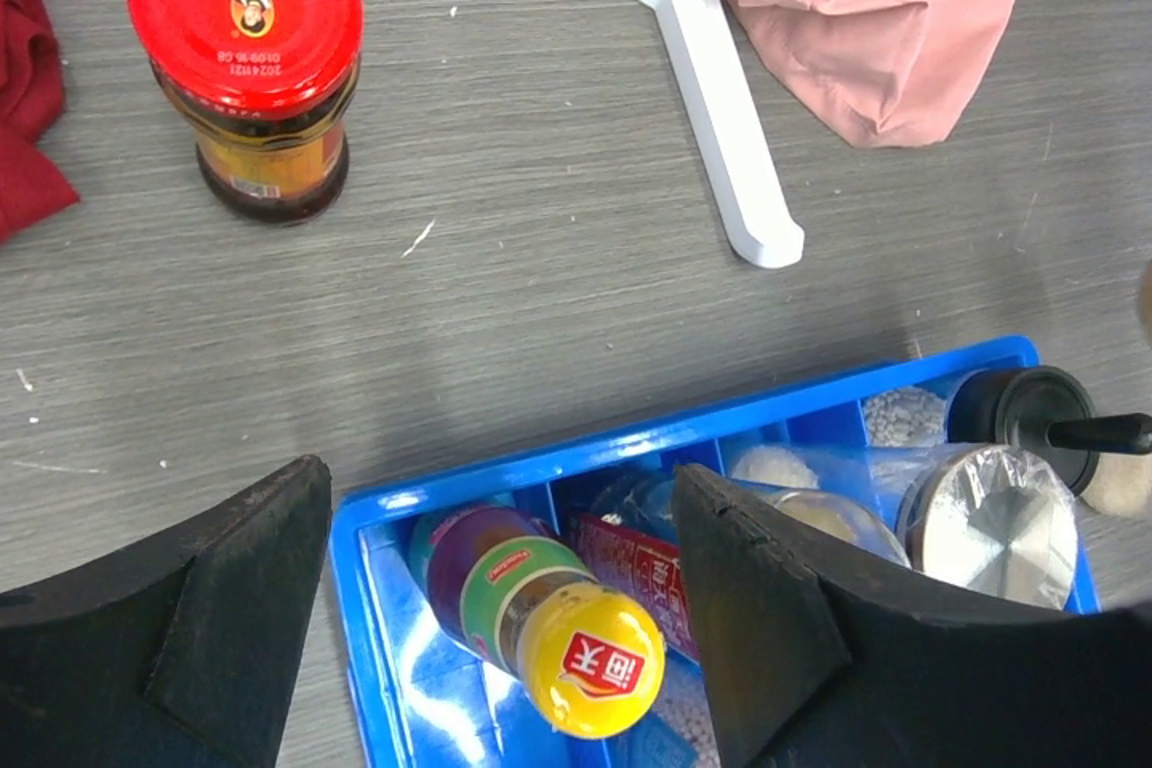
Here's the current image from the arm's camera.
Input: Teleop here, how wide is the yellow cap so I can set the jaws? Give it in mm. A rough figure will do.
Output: 32 millimeters.
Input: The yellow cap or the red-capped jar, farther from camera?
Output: The red-capped jar.
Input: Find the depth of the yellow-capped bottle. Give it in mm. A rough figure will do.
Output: 176 millimeters.
